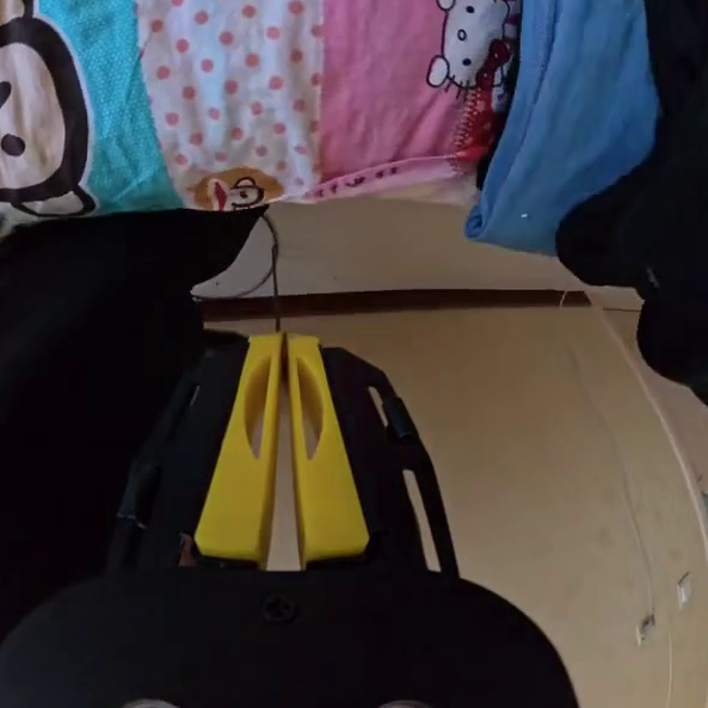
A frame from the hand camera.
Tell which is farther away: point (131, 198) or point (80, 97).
point (131, 198)
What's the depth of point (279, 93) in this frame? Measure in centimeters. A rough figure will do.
roughly 19 cm
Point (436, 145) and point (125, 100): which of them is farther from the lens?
point (436, 145)
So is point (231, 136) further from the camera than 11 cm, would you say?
yes
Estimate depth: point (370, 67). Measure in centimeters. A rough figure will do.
roughly 19 cm
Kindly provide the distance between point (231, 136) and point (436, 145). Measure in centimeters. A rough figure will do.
roughly 17 cm
